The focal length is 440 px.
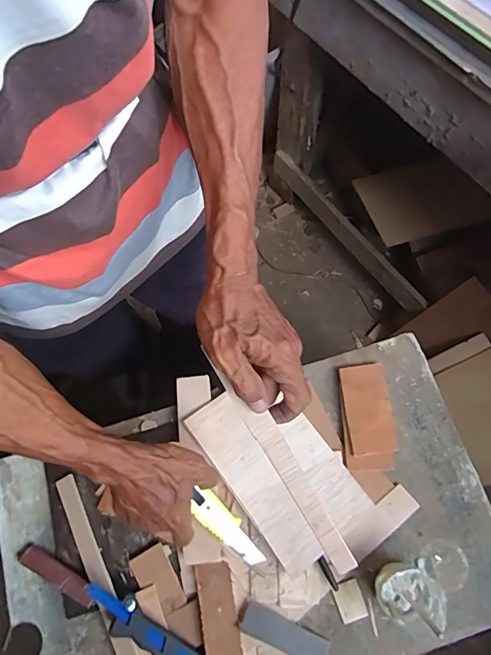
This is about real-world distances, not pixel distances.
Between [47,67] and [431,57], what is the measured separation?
610mm

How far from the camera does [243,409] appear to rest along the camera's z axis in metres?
0.367

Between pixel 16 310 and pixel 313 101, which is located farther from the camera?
pixel 313 101

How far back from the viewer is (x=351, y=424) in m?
0.557

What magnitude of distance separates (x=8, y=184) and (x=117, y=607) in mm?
439

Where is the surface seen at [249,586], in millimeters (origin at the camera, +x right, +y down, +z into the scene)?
(5, 291, 499)

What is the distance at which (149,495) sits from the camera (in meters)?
0.425

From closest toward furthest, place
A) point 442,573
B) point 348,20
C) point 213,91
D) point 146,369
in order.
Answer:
point 213,91
point 442,573
point 348,20
point 146,369

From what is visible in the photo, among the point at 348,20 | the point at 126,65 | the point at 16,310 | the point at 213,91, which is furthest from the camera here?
the point at 348,20

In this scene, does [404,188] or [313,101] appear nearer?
[313,101]

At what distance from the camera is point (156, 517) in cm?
43.6

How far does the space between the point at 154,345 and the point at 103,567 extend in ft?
2.225

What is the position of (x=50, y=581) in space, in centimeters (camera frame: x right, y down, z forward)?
(-22.2, 28.8, 50.3)

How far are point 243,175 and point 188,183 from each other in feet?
0.477

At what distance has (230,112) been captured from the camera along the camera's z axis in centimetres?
32.0

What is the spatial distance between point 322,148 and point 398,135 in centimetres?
22.9

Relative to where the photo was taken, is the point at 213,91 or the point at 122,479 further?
the point at 122,479

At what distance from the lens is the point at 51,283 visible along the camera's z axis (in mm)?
400

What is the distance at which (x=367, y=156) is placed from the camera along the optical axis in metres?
1.283

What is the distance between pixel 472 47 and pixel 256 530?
26.55 inches

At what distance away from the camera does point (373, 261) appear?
3.625ft

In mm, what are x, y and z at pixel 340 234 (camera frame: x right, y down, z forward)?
(250, -244, 1165)

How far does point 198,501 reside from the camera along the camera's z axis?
0.490m
